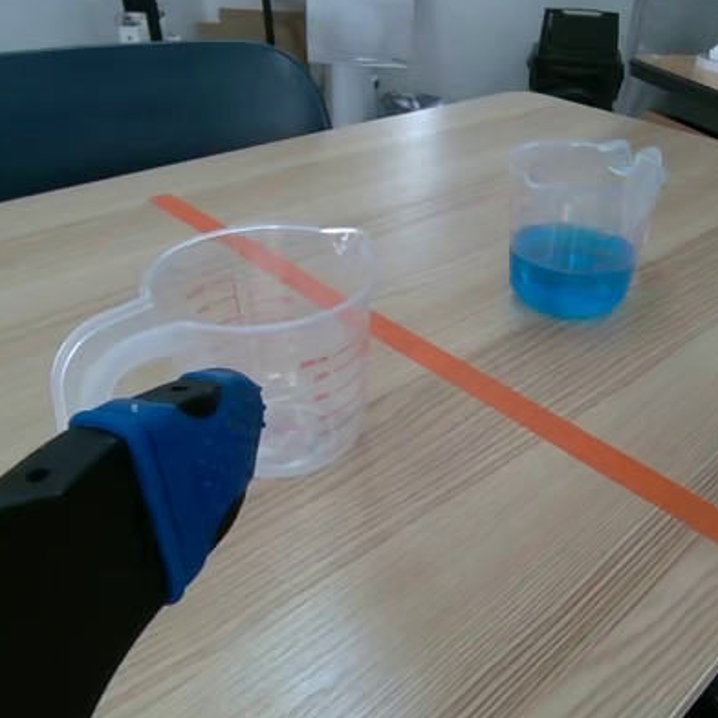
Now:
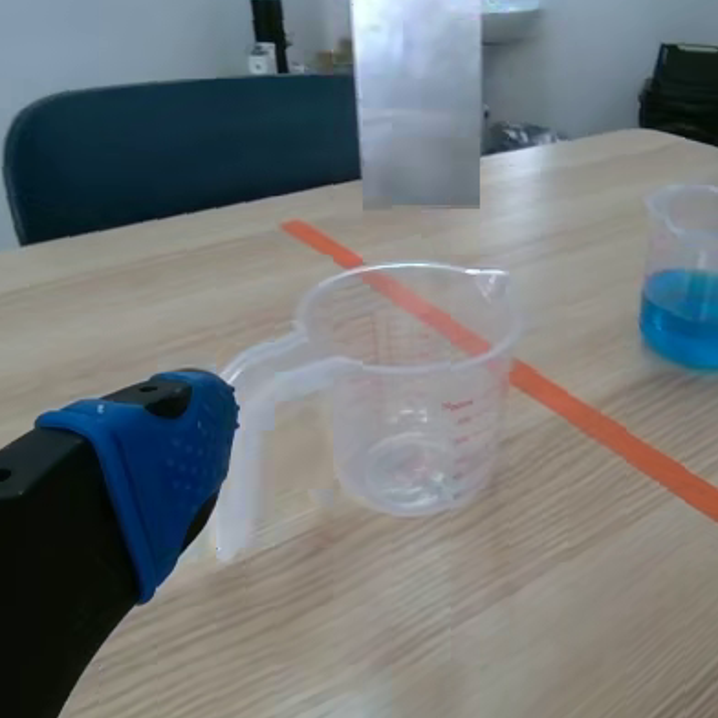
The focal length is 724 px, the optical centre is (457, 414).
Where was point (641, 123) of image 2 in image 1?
[528, 88]
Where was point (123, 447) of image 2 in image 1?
on the gripper
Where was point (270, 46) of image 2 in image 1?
[141, 16]
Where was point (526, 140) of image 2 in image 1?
[417, 108]
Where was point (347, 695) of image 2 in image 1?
[218, 653]
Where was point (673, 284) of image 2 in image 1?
[539, 238]
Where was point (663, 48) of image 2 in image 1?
[548, 12]
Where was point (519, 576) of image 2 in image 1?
[390, 525]
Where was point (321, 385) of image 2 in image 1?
[170, 349]
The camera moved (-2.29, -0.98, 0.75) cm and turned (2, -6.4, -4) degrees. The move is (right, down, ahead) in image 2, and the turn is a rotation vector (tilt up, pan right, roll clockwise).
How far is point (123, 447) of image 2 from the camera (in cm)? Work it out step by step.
In image 1: it moves with the camera, so can't triangulate
Estimated depth ~ 8.5 cm
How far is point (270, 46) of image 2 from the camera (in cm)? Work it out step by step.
In image 1: (141, 16)
Lens distortion: small
With the camera's turn undone = (141, 16) rotated by (-2, 6.4, 4) degrees = (263, 46)
Disparity in x = 263 - 270 = -7 px, too small to triangulate
Estimated depth ~ 185.1 cm
